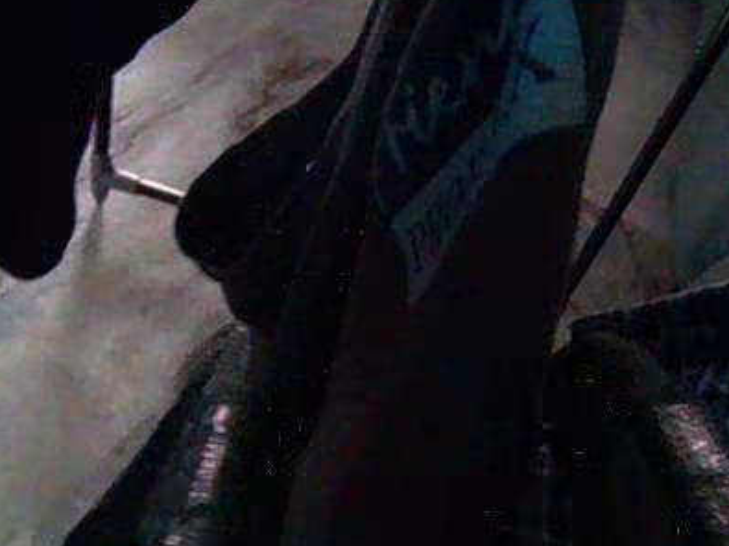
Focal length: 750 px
Prompt: Tell me how far it is between the spot at (172,484) and the labelled dark cloth near (460,255). No need to be exact. Tell me briefly.
Response: Straight-line distance, the spot at (172,484) to the labelled dark cloth near (460,255): 44 mm.

Prompt: Tell me how far it is between the spot at (403,165) and the spot at (266,417). No need to be exact. Tell me briefly.
Response: Straight-line distance, the spot at (403,165) to the spot at (266,417): 39 mm.

Prompt: Tell me how far it is between the spot at (532,277) and the spot at (6,504). No need to be exact. Tell me briefly.
Response: Straight-line distance, the spot at (532,277) to the spot at (6,504): 799 mm.

